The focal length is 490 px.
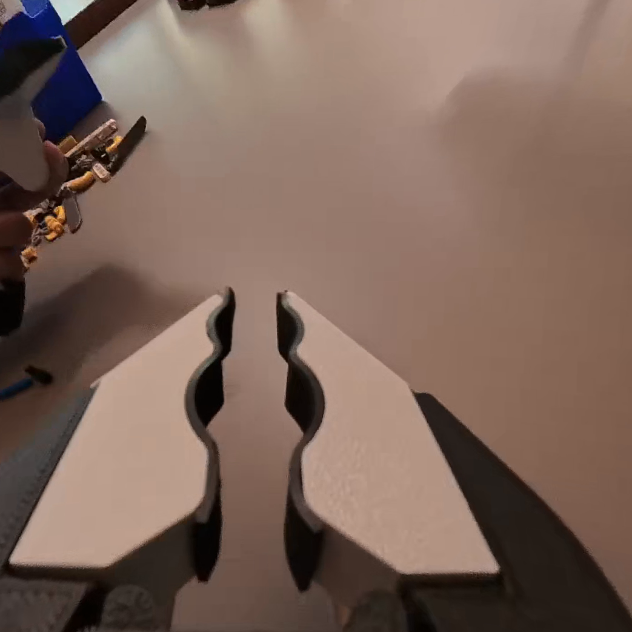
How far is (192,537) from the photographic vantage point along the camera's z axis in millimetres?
66

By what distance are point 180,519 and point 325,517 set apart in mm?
21

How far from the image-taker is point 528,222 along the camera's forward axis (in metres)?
0.222

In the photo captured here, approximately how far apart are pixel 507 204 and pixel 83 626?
8.91 inches

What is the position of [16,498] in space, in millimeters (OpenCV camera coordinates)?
(-45, 27, 66)

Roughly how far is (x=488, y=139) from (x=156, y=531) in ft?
0.835

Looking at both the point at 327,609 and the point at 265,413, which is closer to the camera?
the point at 327,609

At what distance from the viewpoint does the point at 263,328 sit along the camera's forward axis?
234mm

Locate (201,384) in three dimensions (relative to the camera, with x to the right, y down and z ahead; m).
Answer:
(-0.024, 0.014, 0.096)

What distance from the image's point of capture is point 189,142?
38.0 cm

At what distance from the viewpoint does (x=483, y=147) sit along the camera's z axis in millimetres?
261

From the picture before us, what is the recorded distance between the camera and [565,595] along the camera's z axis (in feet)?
0.209

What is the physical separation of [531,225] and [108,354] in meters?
0.217

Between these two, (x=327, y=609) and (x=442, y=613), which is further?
(x=327, y=609)

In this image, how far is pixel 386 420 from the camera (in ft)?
0.291

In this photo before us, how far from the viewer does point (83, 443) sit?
0.077 meters
